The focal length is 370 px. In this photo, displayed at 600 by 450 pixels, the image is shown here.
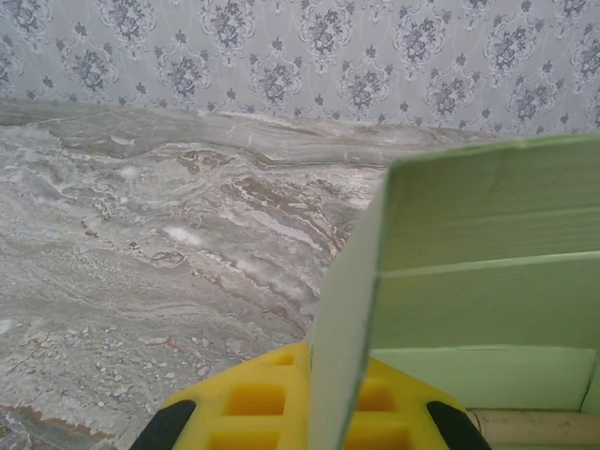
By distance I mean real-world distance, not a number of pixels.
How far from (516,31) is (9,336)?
1.862 feet

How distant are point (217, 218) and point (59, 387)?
150 millimetres

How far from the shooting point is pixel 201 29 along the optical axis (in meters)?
0.43

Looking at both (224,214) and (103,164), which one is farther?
(103,164)

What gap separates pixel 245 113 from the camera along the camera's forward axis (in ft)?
1.53

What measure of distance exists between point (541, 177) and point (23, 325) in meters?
0.24

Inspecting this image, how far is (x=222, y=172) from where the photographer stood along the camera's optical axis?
0.35m

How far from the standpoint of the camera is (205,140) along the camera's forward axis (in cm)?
39.9

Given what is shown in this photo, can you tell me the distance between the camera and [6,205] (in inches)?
11.06

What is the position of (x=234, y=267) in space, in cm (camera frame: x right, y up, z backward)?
(-4.7, -2.8, -24.7)

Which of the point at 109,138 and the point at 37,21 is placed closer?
the point at 109,138

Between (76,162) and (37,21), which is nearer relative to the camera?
(76,162)

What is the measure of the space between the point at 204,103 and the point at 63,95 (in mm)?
183

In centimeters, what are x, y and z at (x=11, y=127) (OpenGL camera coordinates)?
(-31.3, 10.5, -38.9)

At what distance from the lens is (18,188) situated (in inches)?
11.79

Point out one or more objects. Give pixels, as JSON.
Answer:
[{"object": "open box", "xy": [487, 272]}]

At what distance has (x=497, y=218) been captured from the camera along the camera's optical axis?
0.08 m

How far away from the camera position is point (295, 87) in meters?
0.48
